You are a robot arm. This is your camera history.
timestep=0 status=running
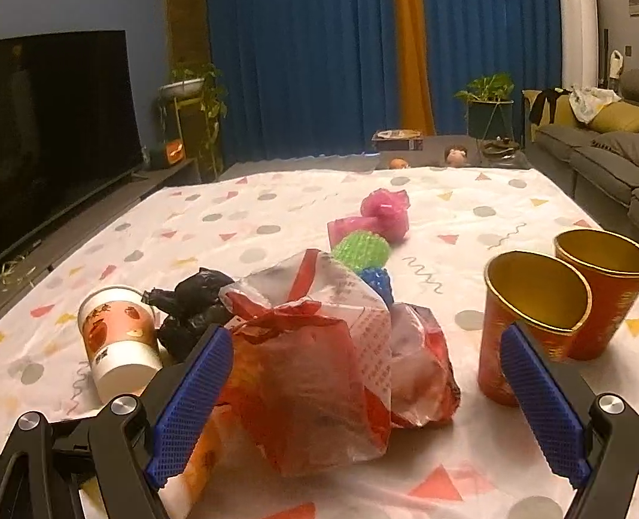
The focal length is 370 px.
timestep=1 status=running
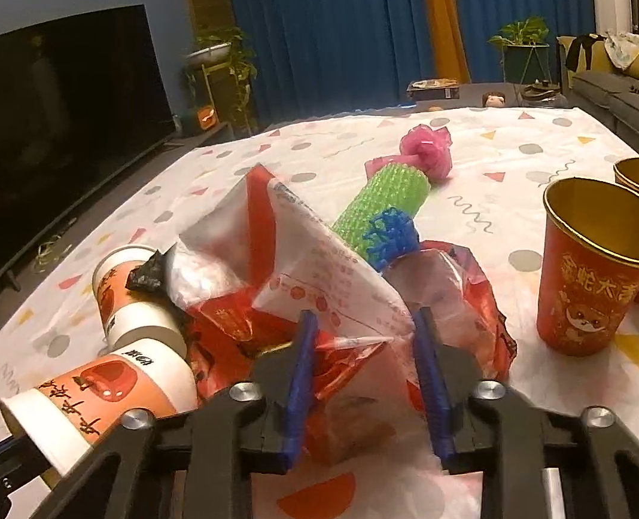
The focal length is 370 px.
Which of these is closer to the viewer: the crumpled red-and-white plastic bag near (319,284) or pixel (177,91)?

The crumpled red-and-white plastic bag near (319,284).

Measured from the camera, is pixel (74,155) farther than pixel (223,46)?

No.

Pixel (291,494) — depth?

About 0.15 m.

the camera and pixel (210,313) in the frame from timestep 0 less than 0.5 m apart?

Yes.

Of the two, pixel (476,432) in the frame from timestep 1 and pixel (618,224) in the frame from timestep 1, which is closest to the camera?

Pixel (476,432) in the frame from timestep 1.

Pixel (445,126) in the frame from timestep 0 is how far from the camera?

About 2.98 m.

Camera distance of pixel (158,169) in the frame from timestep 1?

About 1.64 m.

